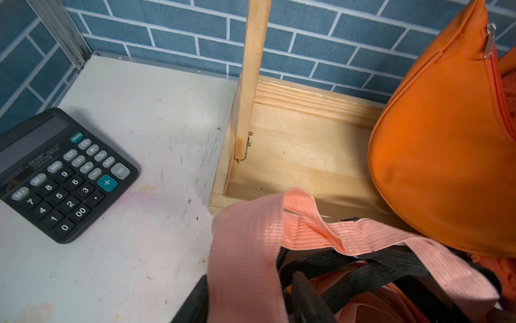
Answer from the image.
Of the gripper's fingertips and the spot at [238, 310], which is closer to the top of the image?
The gripper's fingertips
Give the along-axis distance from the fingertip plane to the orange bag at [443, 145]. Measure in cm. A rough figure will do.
15 cm
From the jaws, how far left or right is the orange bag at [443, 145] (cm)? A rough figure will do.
24 cm to the right
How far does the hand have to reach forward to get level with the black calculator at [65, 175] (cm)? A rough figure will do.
15 cm
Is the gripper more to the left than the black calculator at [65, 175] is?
No
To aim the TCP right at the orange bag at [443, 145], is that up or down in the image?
Up
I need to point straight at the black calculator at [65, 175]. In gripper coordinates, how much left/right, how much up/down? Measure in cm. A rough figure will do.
24 cm to the left, 2 cm down
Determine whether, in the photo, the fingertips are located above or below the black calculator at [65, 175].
Below
